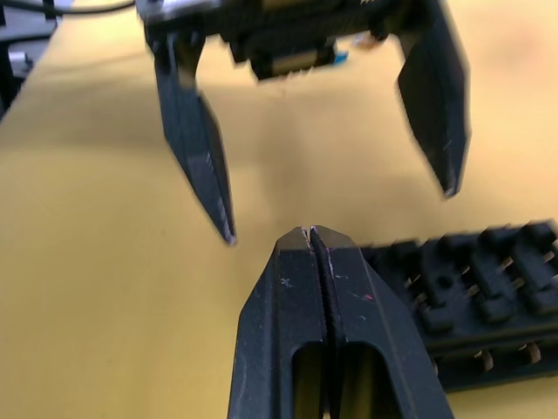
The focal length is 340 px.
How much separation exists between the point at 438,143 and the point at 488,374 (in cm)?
8.6

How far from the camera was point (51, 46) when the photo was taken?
0.330 metres

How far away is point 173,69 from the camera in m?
0.124

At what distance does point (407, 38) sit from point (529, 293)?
0.354 ft

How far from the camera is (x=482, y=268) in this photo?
0.123m

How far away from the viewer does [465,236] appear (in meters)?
0.128

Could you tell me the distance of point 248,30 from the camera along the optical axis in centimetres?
13.5

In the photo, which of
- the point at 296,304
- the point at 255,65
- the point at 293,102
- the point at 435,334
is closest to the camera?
the point at 296,304

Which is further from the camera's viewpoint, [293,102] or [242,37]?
[293,102]

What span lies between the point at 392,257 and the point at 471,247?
0.030 m

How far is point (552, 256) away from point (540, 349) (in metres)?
0.035

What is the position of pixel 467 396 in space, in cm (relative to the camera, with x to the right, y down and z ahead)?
(7.0, 7.0, 12.5)

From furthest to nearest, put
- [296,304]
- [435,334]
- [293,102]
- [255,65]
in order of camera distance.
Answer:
[293,102] > [255,65] > [435,334] > [296,304]

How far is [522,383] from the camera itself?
0.416 feet

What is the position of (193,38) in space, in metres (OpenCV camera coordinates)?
(-0.032, -0.064, 0.129)

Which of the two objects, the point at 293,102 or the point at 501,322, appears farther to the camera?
the point at 293,102

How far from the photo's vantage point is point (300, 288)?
0.065 m

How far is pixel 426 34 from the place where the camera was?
12.9cm

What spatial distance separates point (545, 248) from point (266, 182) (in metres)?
0.127

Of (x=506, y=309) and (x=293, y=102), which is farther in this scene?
(x=293, y=102)

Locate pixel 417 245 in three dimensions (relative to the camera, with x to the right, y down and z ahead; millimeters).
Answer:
(52, 14, 127)

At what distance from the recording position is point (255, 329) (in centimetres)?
6.1

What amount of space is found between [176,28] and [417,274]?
126mm
